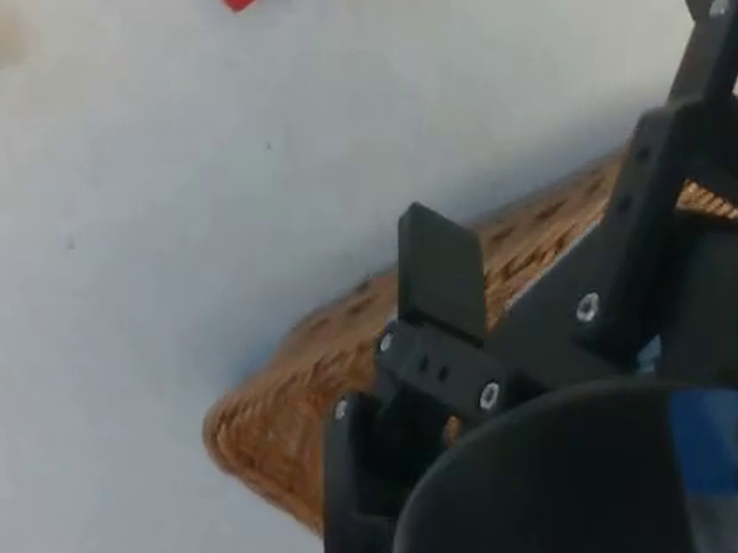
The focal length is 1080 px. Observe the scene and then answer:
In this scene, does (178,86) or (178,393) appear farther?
(178,393)

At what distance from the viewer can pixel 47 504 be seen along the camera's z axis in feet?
2.13

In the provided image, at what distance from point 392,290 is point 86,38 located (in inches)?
6.45

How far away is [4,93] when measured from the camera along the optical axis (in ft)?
1.51

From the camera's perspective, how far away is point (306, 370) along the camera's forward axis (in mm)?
464

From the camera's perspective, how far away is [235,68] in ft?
1.46

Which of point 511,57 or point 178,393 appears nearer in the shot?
point 511,57

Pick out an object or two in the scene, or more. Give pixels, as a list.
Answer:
- basket [303, 399]

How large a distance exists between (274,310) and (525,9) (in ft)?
0.66

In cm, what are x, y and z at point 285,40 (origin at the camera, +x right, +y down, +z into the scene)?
(-3.3, -9.5, 43.3)

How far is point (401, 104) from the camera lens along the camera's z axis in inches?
17.69

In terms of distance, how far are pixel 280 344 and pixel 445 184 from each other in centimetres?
11.4

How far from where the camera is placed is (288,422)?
20.98 inches

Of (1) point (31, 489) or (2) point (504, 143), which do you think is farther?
(1) point (31, 489)

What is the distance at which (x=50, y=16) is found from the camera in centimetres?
43.6

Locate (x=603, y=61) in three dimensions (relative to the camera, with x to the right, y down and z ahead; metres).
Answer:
(0.094, -0.087, 0.429)

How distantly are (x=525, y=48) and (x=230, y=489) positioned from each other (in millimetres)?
327

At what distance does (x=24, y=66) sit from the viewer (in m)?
0.45
